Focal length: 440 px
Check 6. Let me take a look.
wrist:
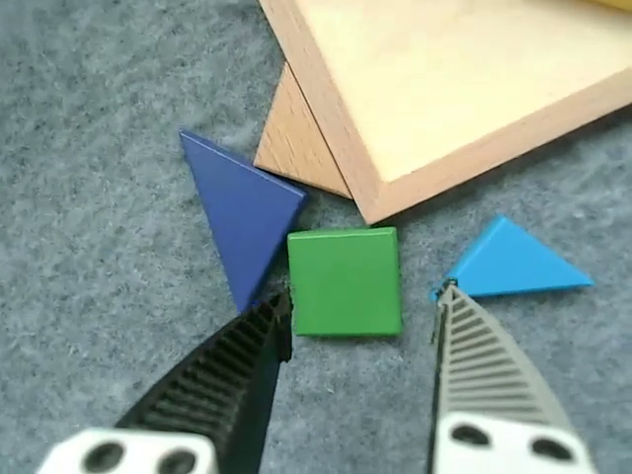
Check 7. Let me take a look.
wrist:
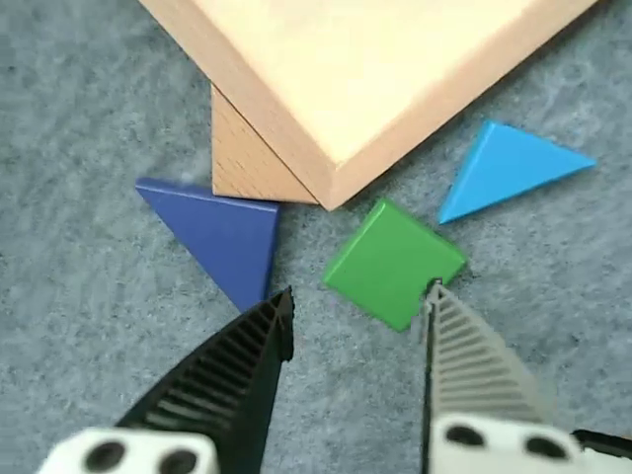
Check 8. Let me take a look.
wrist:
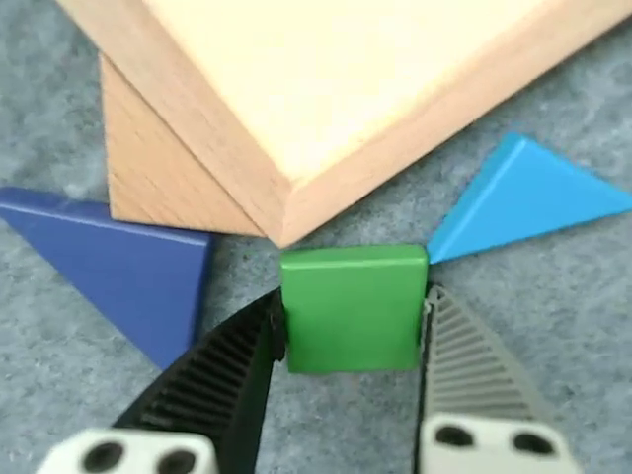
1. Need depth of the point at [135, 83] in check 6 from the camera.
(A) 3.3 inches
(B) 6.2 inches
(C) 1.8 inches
B
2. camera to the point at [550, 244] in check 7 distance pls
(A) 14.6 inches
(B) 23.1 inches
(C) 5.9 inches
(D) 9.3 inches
C
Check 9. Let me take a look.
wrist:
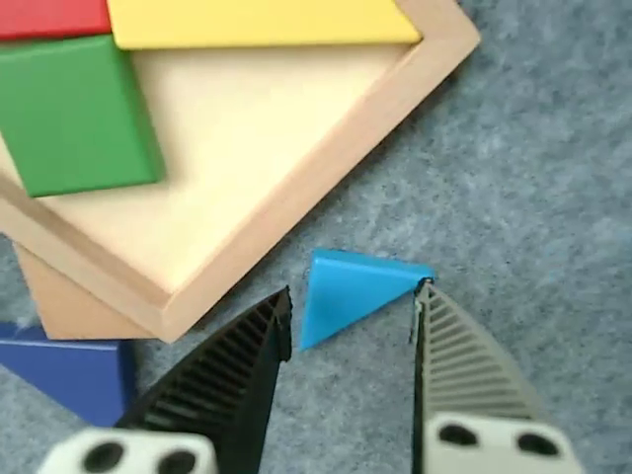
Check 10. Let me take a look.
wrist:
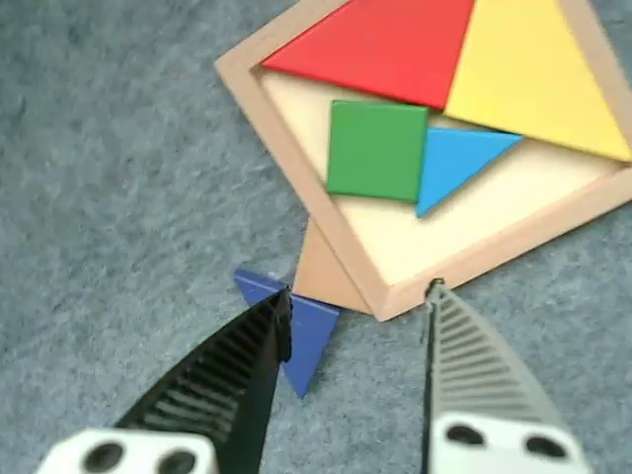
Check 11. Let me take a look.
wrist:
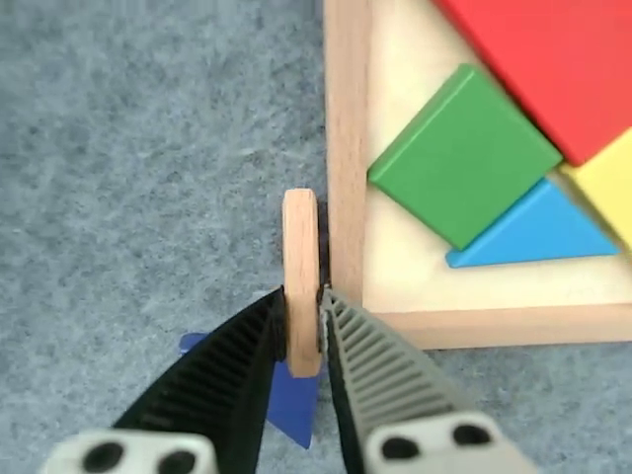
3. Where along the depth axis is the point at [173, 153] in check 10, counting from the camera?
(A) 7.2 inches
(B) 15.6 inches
A
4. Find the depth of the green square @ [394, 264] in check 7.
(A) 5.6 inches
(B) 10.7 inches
A
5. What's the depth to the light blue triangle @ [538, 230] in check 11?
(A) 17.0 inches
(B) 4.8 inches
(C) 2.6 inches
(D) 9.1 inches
B
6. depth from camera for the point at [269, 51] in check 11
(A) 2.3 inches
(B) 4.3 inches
B
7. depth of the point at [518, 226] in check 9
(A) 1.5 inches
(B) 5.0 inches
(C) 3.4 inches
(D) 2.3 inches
B
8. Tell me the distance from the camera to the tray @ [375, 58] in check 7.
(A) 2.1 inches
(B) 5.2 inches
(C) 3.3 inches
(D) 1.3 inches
B
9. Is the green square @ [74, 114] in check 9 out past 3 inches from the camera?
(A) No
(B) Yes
B
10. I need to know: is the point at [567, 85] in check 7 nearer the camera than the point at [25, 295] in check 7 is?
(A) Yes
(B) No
A
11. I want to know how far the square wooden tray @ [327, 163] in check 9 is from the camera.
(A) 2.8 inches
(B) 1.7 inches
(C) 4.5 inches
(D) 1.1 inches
C
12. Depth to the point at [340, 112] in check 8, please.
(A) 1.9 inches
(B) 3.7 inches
B
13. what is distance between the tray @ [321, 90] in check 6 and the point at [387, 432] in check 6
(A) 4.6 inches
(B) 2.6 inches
A
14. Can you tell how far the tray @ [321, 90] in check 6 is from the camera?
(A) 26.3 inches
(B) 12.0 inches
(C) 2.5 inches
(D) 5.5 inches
D
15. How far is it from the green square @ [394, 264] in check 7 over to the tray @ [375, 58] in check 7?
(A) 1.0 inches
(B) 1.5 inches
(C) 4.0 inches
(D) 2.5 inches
D
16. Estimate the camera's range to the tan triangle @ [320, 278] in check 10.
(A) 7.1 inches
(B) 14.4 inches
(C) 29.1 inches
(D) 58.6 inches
A
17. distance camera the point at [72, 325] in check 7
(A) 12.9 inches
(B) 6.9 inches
B
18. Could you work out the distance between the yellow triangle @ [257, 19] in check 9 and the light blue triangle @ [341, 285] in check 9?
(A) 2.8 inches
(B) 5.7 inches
A
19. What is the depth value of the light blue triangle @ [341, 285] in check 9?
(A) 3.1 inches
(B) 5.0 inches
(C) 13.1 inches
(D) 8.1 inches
B
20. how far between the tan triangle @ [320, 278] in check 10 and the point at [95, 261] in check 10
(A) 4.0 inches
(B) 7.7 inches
A
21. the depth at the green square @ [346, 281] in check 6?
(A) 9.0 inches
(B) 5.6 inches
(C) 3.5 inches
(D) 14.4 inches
B
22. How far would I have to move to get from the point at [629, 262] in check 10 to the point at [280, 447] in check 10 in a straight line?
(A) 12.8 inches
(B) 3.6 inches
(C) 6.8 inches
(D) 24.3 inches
C
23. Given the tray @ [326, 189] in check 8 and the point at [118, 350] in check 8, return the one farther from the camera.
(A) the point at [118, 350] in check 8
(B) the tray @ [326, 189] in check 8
A
